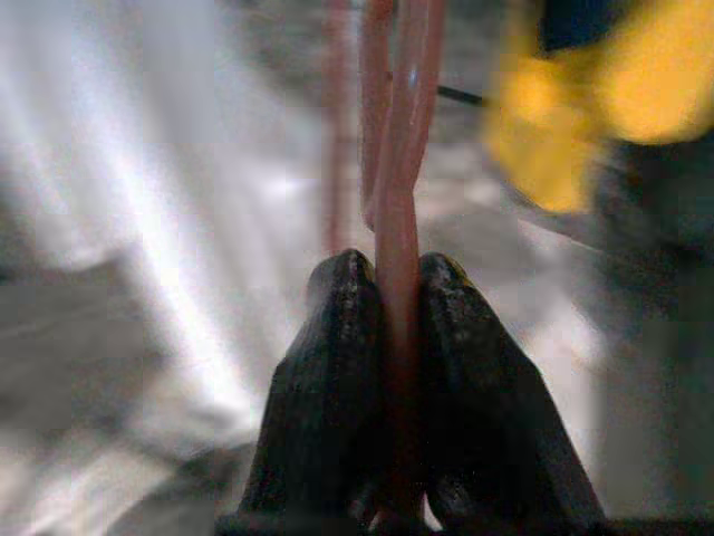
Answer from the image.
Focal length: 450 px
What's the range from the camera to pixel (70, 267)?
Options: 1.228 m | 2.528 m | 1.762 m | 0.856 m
0.856 m
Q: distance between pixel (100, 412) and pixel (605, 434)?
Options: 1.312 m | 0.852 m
0.852 m
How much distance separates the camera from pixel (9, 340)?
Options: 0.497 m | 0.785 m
0.785 m
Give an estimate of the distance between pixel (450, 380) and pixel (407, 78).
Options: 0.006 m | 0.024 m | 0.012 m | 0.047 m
0.047 m
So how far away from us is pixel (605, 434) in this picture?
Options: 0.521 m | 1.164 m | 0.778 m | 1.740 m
0.778 m
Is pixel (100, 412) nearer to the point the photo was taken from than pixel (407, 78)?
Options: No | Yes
No
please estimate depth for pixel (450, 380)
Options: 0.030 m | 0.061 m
0.061 m
